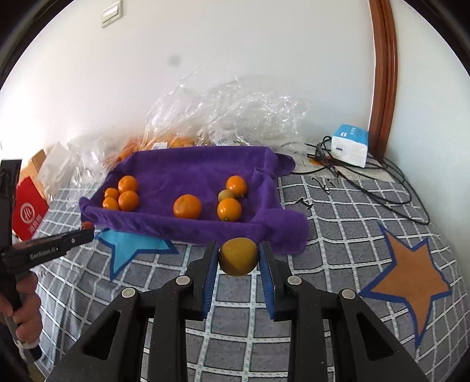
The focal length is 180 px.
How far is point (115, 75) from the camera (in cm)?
36.8
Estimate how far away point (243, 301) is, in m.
0.167
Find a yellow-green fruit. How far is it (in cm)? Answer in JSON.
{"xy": [238, 256], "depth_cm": 10.8}
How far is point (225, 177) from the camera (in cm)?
33.2
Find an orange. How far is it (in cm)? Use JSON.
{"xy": [186, 207], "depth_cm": 24.0}
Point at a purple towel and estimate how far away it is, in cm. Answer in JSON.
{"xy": [169, 174], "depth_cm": 35.8}
